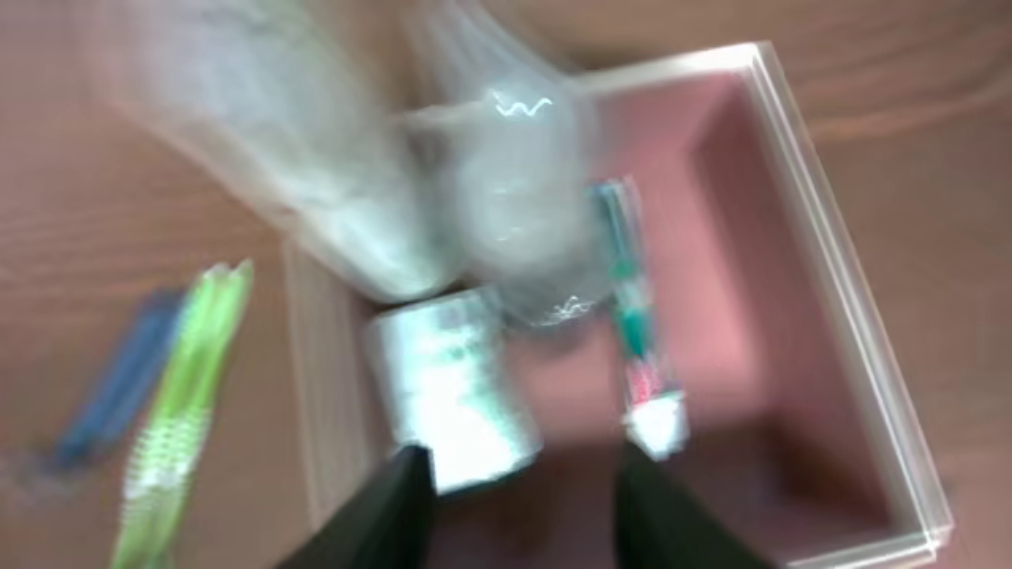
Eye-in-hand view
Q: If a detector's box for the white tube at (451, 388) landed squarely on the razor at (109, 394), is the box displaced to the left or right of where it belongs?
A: Left.
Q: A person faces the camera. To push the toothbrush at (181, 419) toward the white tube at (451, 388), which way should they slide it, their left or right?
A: Left.
